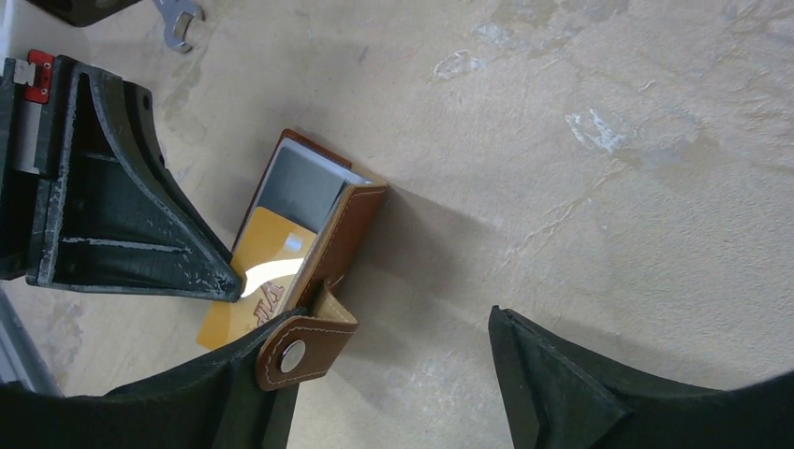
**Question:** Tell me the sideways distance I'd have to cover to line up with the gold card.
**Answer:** 6.8 centimetres to the left.

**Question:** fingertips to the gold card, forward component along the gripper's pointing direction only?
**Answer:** 6.0 centimetres.

